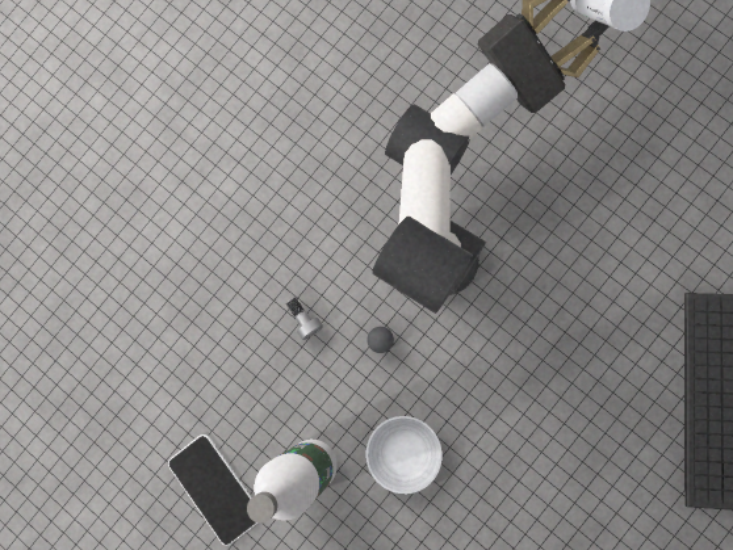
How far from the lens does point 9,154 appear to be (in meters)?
1.199

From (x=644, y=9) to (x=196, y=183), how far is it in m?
0.692

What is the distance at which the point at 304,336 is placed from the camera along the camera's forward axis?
1.079 m

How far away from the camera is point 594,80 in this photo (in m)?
1.104

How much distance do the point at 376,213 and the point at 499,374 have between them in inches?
12.06

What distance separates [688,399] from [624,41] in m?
0.543

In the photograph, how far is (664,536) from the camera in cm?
102.7

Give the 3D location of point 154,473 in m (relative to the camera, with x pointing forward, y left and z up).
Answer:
(1.118, 0.323, -0.302)

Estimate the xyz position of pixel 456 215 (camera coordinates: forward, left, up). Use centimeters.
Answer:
(110.6, -13.7, 9.0)

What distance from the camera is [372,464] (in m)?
1.062

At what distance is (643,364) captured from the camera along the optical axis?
41.50 inches

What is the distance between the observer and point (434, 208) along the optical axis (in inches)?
33.58

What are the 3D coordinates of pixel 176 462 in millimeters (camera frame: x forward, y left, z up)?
(1107, 287, -284)

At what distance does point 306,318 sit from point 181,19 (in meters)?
0.537

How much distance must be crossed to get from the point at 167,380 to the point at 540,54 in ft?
2.365

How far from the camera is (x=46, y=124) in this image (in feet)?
3.927

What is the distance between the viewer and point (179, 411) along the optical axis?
112.3 centimetres

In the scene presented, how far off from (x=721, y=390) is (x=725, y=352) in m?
0.054
